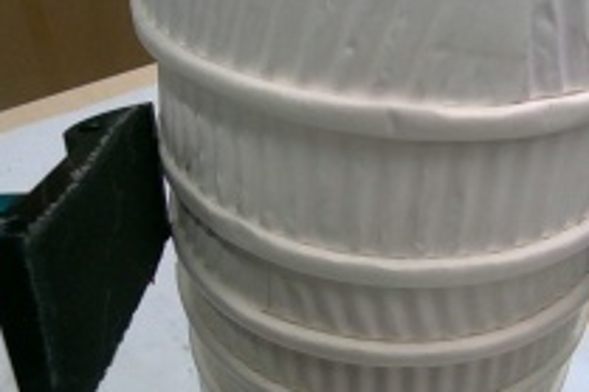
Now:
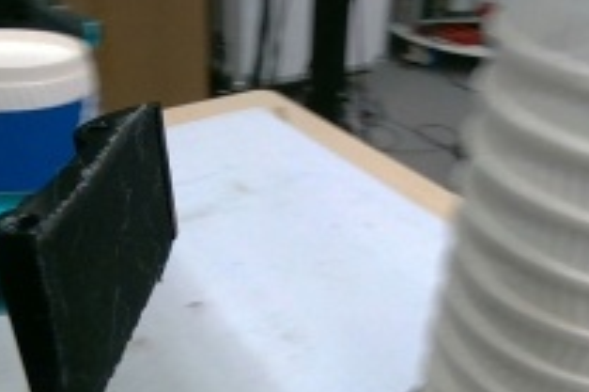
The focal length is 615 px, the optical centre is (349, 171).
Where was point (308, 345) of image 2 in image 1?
hidden
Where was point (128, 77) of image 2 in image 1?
[68, 38]
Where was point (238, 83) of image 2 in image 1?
hidden
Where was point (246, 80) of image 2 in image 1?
hidden
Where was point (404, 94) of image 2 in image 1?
hidden
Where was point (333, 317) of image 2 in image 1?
hidden
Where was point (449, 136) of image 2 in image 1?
hidden
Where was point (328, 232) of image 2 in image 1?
hidden
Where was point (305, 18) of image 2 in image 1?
out of view
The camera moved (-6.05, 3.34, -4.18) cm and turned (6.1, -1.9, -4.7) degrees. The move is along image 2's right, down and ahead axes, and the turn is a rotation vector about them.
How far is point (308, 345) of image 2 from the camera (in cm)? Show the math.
In image 1: hidden, so can't triangulate
Estimated depth ≈ 43.2 cm
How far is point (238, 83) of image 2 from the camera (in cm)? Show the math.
In image 1: hidden, so can't triangulate
Estimated depth ≈ 226.3 cm
